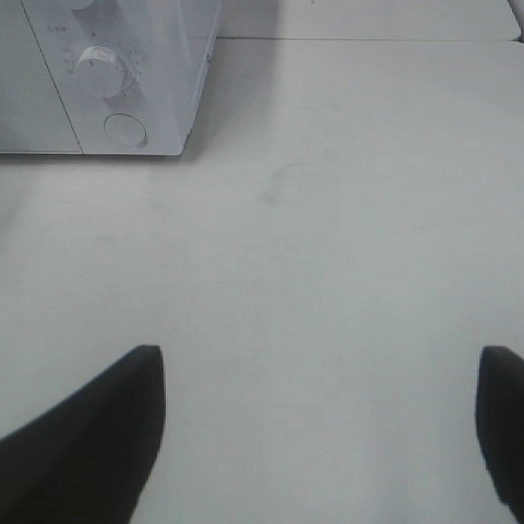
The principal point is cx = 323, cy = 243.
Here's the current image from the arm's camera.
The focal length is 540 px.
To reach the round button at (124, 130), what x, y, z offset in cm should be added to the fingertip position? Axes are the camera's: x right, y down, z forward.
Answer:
-17.9, -13.1, 37.4
